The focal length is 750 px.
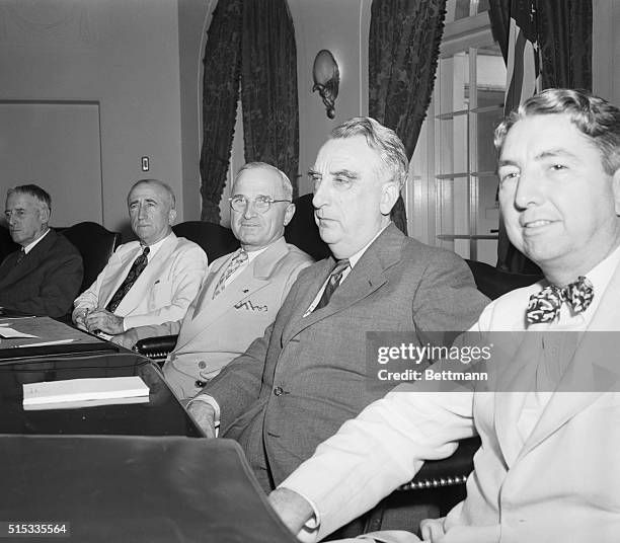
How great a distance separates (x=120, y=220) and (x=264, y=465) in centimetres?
595

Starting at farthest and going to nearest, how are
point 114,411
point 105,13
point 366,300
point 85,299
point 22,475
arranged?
point 105,13 > point 85,299 > point 366,300 > point 114,411 > point 22,475

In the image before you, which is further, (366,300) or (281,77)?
(281,77)

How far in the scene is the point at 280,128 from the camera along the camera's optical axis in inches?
223

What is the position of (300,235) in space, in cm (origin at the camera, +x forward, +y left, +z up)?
(307, 4, 15)

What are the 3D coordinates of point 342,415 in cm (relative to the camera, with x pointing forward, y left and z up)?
(186, -8, -36)

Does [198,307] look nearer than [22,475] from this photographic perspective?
No

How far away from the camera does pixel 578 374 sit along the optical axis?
3.72 ft

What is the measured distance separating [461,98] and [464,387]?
144 inches

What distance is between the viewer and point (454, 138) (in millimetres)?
4719

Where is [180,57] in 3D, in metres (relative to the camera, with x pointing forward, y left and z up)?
(7.64, 1.31, 2.18)

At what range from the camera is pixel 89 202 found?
7598 millimetres

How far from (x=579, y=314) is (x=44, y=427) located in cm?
95

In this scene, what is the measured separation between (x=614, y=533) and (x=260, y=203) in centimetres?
206

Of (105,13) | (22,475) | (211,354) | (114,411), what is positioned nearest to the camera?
(22,475)

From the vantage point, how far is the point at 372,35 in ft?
14.5

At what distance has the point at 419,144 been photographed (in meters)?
4.74

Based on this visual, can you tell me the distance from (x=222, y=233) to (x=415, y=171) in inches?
54.6

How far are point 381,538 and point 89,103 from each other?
6.95 meters

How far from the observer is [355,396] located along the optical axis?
1.87 m

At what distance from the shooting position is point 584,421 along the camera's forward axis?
112 cm

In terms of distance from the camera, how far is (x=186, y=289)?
3418mm
